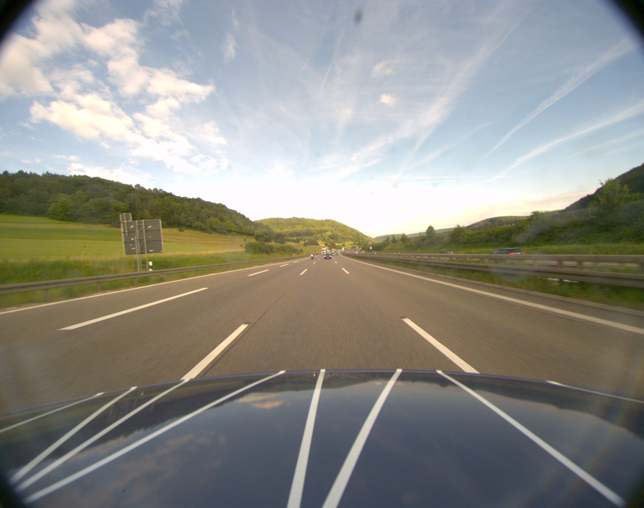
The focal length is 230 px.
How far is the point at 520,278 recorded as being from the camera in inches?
322

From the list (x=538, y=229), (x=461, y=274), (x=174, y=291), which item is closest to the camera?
(x=174, y=291)

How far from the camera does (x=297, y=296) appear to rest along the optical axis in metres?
8.65

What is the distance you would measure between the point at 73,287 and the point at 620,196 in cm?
6232

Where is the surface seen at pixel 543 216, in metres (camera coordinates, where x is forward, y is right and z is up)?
(47.14, 45.93, 8.27)

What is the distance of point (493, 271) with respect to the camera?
9423mm

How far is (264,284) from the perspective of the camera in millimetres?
12554

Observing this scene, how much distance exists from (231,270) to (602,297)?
24893 mm

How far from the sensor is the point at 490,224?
65848 mm

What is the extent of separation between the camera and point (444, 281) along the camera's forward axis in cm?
1163

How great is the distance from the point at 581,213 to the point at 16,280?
75552 mm

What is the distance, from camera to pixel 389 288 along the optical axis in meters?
10.1

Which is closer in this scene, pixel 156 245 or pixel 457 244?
pixel 156 245

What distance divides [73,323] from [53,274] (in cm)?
1231

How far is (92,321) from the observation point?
19.7ft

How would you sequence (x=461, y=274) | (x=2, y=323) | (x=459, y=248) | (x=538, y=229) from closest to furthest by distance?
1. (x=2, y=323)
2. (x=461, y=274)
3. (x=538, y=229)
4. (x=459, y=248)

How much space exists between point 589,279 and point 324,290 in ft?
26.6

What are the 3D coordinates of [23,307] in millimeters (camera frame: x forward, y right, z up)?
(7979, -10563, -1815)

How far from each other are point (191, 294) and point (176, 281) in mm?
6347

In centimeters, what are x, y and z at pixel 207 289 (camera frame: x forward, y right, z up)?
(1123, -573, -165)

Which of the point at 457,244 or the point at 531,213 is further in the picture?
the point at 457,244

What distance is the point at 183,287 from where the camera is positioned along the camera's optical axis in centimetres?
1228
